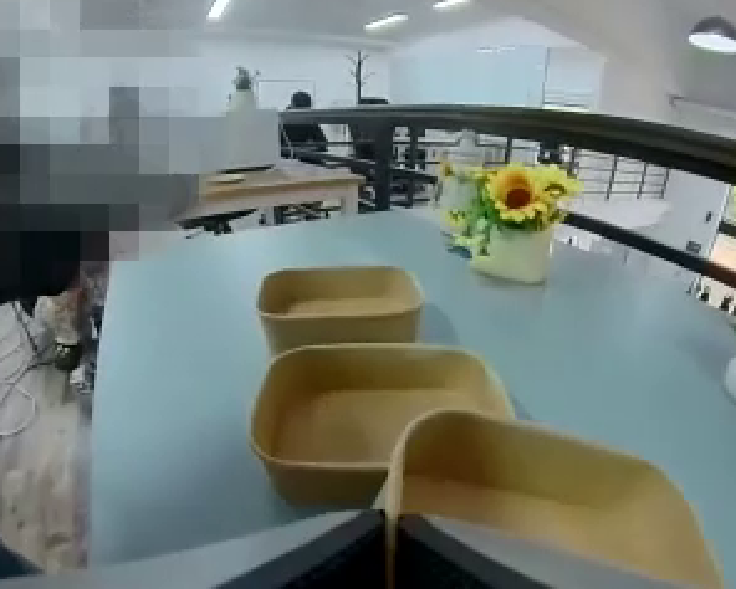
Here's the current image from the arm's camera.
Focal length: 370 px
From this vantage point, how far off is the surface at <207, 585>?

0.06 m.

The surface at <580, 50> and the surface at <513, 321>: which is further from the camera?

The surface at <580, 50>.

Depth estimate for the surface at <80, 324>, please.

1.60 m.

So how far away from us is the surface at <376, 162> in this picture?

1.45 m.

